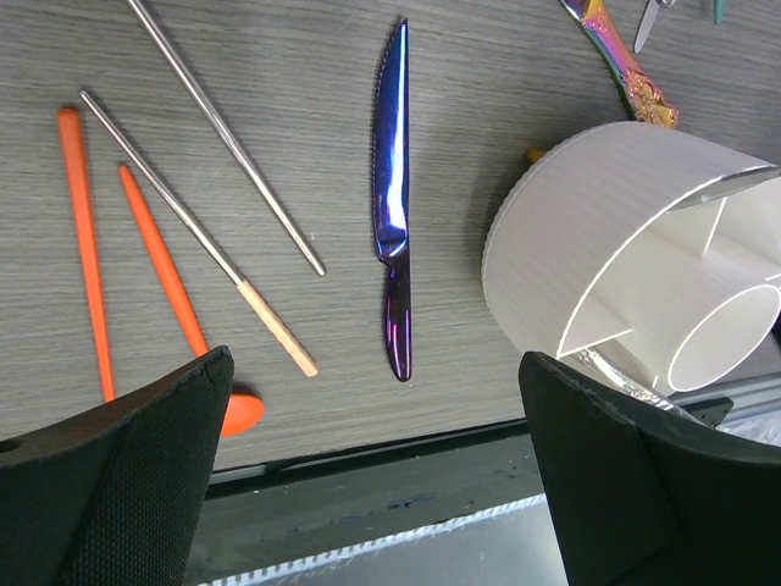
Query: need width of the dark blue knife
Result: 0.019 m
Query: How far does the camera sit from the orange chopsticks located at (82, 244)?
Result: 0.205 m
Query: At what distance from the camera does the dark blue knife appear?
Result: 0.252 m
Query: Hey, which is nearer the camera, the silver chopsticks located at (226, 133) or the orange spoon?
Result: the silver chopsticks
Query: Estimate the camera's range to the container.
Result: 0.229 m
